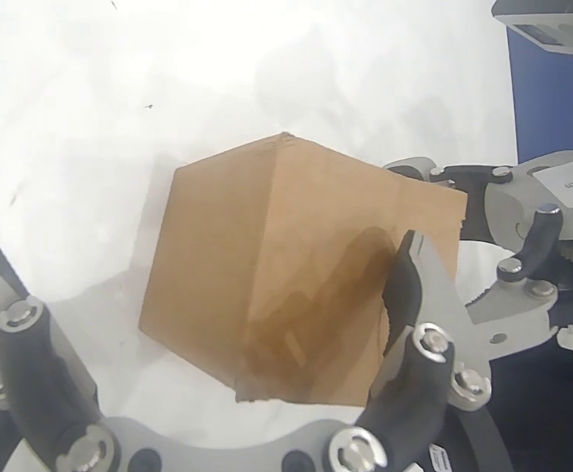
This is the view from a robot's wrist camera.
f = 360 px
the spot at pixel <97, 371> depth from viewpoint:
15 centimeters.
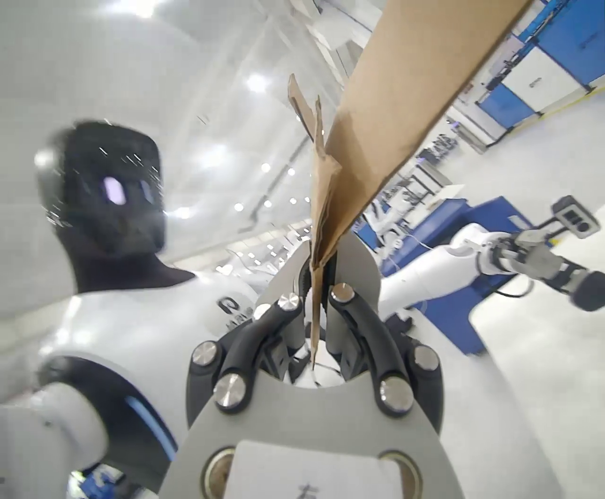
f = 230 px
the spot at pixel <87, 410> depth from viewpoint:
20 centimeters.
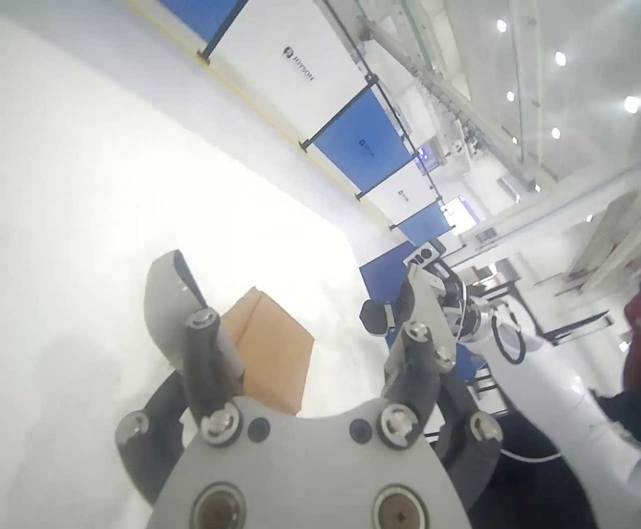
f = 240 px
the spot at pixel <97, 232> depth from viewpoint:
22 centimeters.
